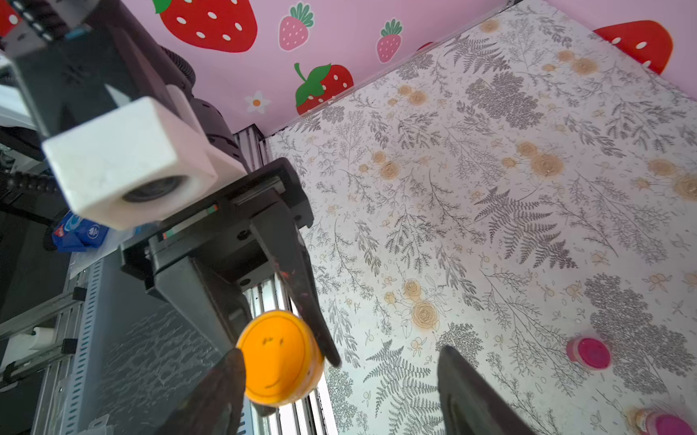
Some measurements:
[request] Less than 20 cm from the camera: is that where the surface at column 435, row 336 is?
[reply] no
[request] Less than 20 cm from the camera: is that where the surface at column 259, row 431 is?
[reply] no
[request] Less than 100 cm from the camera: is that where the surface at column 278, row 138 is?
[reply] yes
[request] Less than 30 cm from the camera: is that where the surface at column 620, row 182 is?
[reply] no
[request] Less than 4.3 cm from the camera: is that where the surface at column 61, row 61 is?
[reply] no
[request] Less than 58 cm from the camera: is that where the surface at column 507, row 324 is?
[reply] yes
